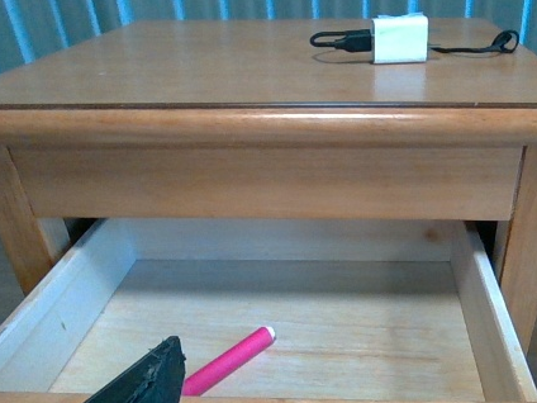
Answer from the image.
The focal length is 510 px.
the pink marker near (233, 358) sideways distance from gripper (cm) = left 9.5
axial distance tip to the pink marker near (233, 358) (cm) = 22.7
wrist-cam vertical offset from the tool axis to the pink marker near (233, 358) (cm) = down 21.8
